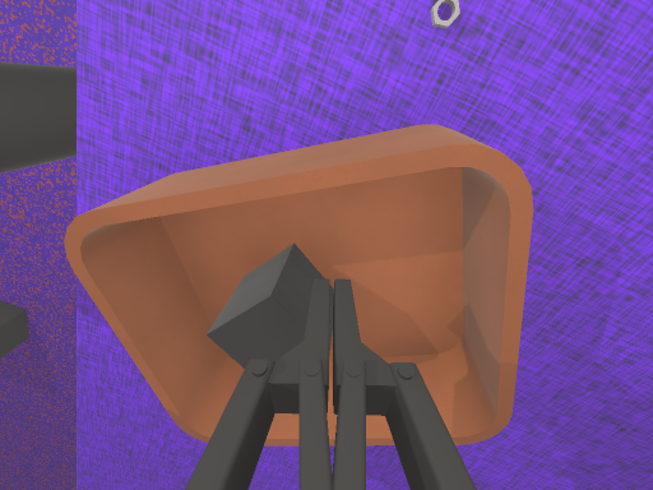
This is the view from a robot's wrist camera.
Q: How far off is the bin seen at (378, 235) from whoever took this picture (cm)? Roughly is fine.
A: 17 cm
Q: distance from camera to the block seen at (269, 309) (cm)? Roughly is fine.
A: 14 cm
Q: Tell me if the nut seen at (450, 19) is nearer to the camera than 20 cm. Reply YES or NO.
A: YES
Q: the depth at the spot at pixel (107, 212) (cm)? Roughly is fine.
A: 12 cm
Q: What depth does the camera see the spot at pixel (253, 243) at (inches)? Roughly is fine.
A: 7 in
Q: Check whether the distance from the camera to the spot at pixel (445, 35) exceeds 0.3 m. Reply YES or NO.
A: NO
